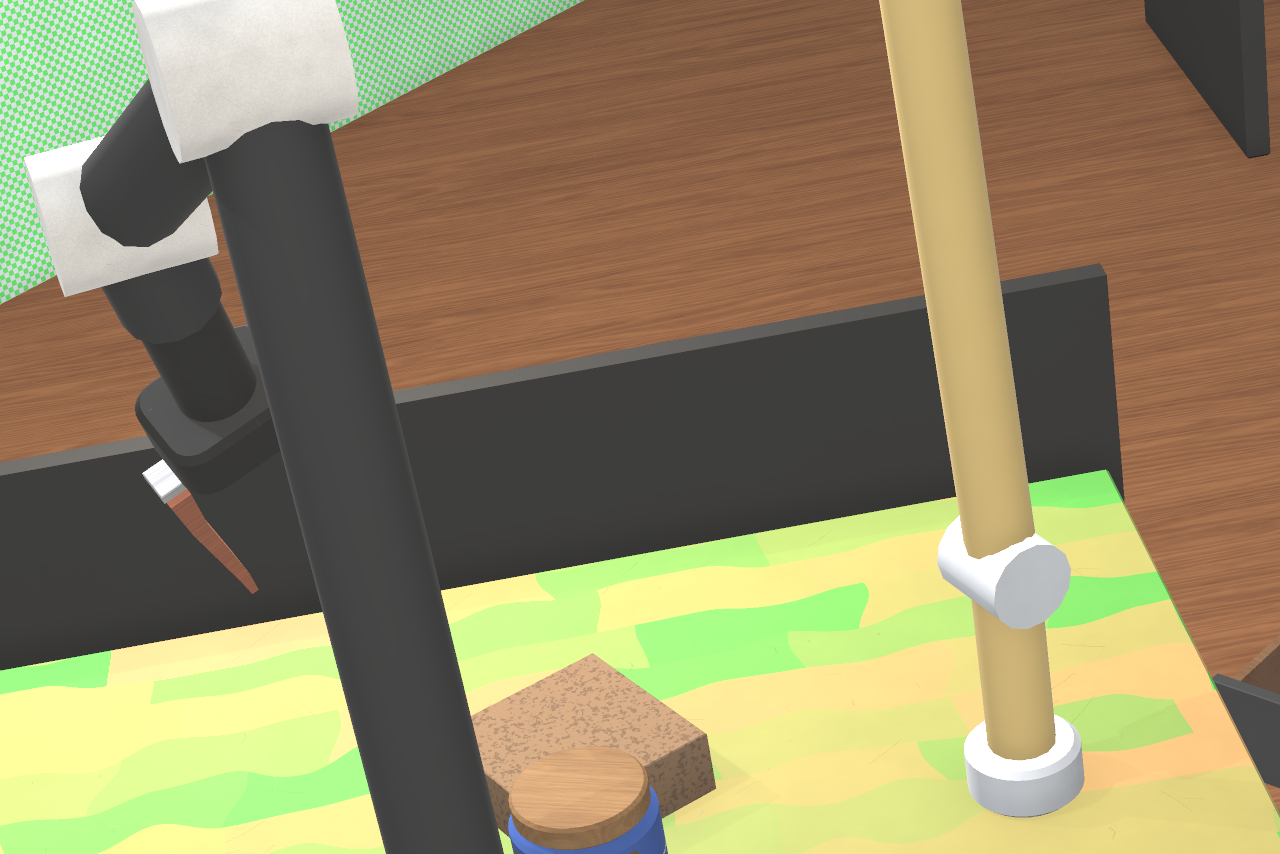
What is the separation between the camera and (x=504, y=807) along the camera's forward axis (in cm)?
171.3

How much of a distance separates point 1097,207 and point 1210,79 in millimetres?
337

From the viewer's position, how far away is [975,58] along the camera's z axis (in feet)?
14.20

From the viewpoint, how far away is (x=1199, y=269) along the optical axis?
3594 mm

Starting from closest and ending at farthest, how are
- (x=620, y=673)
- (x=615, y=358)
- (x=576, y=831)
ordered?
1. (x=576, y=831)
2. (x=620, y=673)
3. (x=615, y=358)

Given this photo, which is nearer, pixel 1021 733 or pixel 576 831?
pixel 576 831

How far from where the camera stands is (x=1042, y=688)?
5.382 ft

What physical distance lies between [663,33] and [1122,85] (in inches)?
33.60

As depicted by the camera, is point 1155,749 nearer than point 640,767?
No

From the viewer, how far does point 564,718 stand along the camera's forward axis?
175.5cm

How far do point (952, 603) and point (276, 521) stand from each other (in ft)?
1.58

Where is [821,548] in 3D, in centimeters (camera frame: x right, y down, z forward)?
(13.0, 8.7, 196.8)

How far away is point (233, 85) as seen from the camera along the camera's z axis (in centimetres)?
100.5

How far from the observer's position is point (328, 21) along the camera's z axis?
3.314ft

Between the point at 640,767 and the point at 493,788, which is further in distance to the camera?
the point at 493,788

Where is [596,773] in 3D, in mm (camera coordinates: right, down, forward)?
(-24, 193, 1527)

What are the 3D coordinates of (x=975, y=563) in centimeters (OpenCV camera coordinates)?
(19.5, 7.9, 159.7)

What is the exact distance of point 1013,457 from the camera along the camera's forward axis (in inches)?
61.45

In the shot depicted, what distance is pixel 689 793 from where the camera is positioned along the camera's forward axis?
67.97 inches

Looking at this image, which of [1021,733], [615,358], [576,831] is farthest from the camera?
[615,358]

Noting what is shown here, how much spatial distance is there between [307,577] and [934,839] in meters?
0.55

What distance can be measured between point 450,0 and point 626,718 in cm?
300.6

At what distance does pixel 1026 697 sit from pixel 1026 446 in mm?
382
